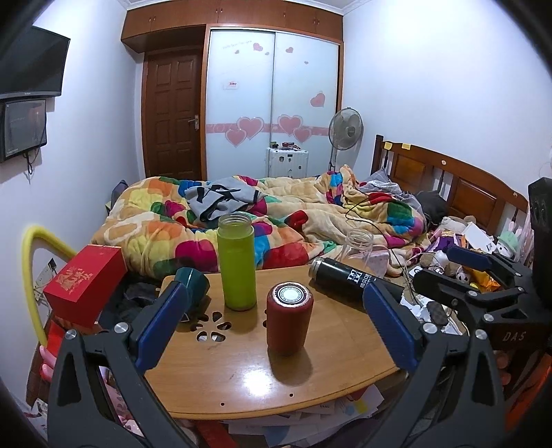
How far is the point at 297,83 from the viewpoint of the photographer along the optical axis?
1979 millimetres

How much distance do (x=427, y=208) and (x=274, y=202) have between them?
85.2 centimetres

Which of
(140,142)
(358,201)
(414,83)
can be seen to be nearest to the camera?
(358,201)

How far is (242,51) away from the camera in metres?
1.690

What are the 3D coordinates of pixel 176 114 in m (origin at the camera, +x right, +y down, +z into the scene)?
(-1.298, -1.409, 2.292)

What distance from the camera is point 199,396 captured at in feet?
0.705

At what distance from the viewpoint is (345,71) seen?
193.0 cm

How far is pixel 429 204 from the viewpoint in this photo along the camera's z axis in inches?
38.22

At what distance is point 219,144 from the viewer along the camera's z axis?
2122 millimetres

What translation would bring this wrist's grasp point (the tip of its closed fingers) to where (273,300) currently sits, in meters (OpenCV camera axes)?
(-0.004, 0.061, 0.121)

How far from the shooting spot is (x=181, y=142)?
2.470 metres

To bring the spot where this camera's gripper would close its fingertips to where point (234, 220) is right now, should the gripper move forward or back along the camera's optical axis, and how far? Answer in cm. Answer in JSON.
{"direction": "forward", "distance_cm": 20.5}

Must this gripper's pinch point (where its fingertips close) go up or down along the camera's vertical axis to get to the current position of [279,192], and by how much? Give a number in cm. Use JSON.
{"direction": "up", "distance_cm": 21.0}

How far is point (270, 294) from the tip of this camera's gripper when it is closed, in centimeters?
14.2

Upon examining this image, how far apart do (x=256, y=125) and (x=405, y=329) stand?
2337mm

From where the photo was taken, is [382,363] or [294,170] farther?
[294,170]

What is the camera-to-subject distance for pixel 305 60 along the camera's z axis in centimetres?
186.0

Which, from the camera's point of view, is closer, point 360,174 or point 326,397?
point 326,397

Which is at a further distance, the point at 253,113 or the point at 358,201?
the point at 253,113

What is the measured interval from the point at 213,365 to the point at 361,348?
9.89 inches

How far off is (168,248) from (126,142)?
88.97 inches

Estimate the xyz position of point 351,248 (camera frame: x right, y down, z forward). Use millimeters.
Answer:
(166, 58, 446)

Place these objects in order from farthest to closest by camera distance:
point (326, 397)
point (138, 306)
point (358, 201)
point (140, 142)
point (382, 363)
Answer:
point (140, 142)
point (358, 201)
point (138, 306)
point (382, 363)
point (326, 397)

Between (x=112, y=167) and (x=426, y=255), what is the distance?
266.4 cm

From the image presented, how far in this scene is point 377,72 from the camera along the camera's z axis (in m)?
1.458

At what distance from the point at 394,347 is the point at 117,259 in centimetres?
69.3

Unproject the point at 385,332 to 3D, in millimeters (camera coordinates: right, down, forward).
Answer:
(53, 53, 83)
